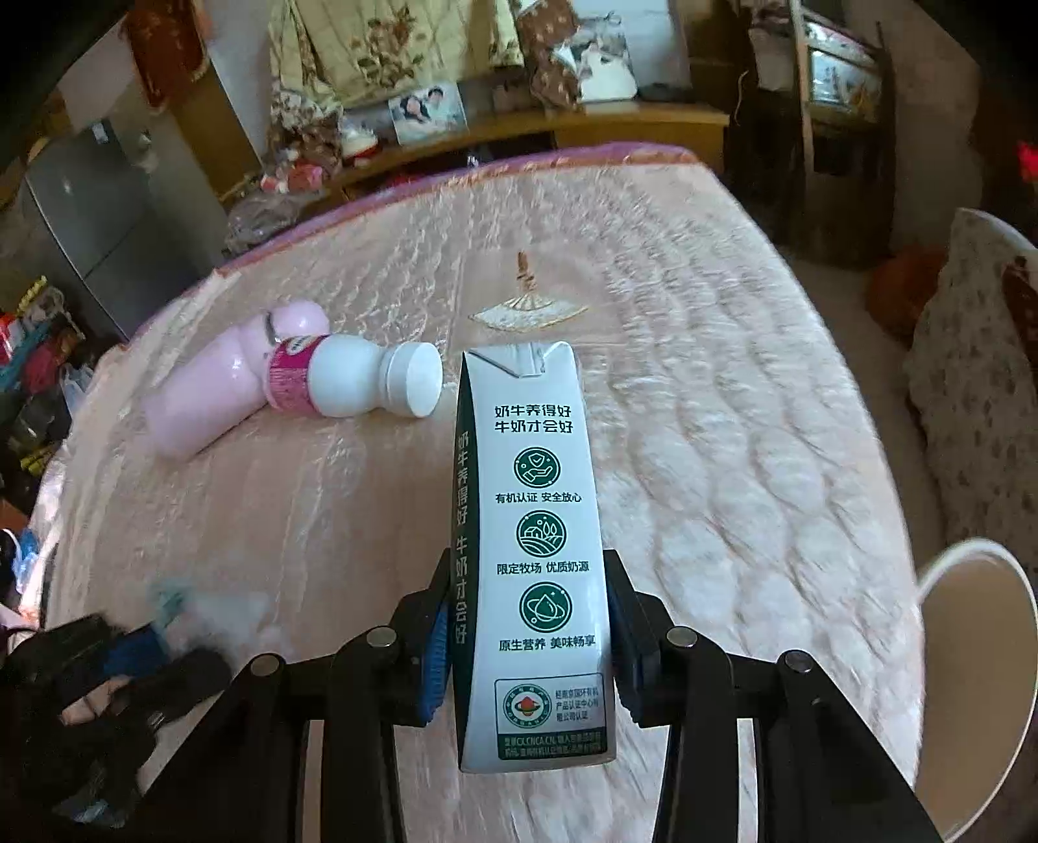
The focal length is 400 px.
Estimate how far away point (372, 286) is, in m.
0.314
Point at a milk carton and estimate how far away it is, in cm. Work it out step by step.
Location: (527, 574)
Edges: (452, 562), (601, 551)
Size in pixels = sqrt((601 - 452)^2 + (562 - 551)^2) = 149 px
Actual size: about 3.4 cm
Depth = focal length * actual size / size in pixels = 400 * 3.4 / 149 = 9.1 cm
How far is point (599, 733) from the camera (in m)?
0.071
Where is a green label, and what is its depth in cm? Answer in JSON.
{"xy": [545, 607], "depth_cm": 8.1}
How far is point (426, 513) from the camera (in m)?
0.177
